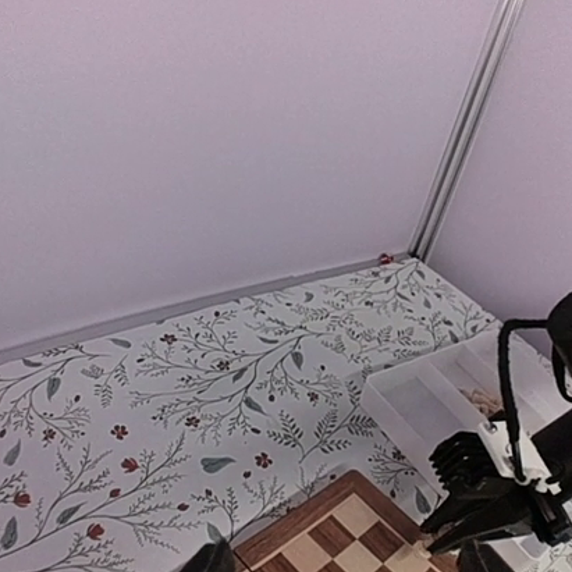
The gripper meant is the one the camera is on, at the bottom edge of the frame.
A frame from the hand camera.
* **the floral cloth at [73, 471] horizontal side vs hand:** Left.
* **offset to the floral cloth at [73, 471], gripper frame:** Left by 24.4 cm / down by 18.6 cm / forward by 20.9 cm.
